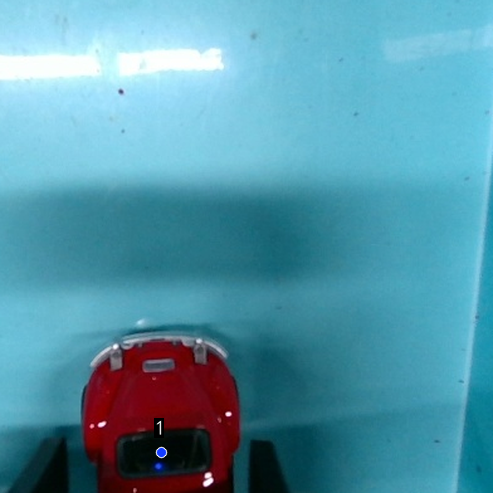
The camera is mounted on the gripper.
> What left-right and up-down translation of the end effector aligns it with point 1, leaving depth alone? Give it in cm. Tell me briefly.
The move is 0.2 cm right and 2.2 cm up.
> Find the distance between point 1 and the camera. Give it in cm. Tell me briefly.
About 12.5 cm from the camera.
